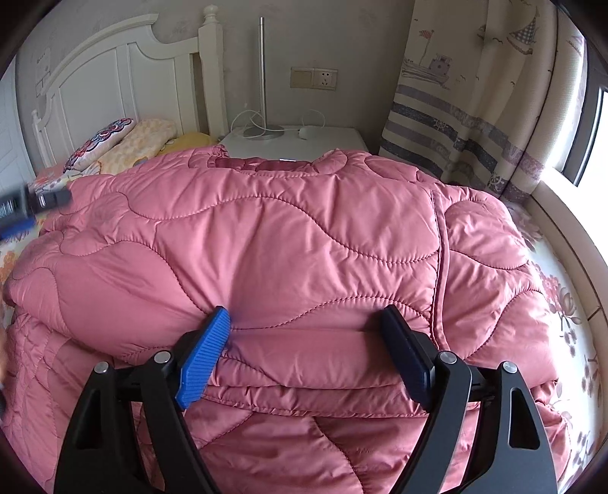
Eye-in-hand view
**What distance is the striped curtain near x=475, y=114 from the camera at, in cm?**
Roughly 33.1 centimetres.

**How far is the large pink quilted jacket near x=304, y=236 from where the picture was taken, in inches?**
4.6 inches from the camera.

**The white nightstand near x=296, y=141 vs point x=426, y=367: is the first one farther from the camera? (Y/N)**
Y

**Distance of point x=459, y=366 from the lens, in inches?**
Somewhere near 2.4 inches.

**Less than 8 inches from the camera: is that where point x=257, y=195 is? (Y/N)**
Y

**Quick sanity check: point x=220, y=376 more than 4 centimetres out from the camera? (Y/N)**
Y

